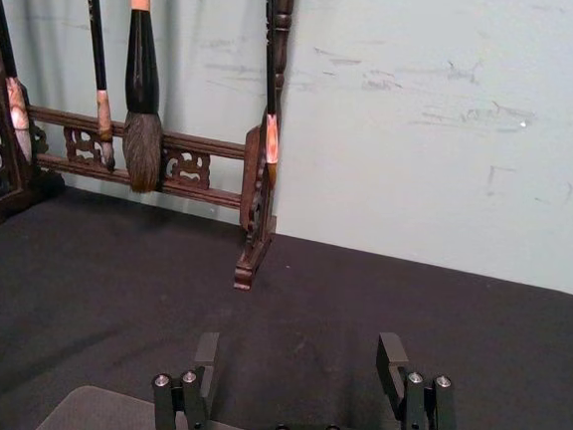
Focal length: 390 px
- What's the camera's distance to the spot at x=95, y=2, in m?
= 0.28
- What depth would a depth sensor at the camera report for the spot at x=537, y=93, in m?
= 0.30
- I'm trying to tell which is farther from the camera, the spot at x=107, y=125 or the spot at x=304, y=205.
= spot at x=304, y=205
- What's the 3D distance the spot at x=323, y=160 to the spot at x=304, y=205, in m?
= 0.05
- Depth reading at the spot at x=134, y=111, in m?
= 0.30
- Give the depth of the spot at x=323, y=160 relative to the camera. (in m)
= 0.36
- Tell me the distance from the camera to the spot at x=523, y=272. (in m)
= 0.36
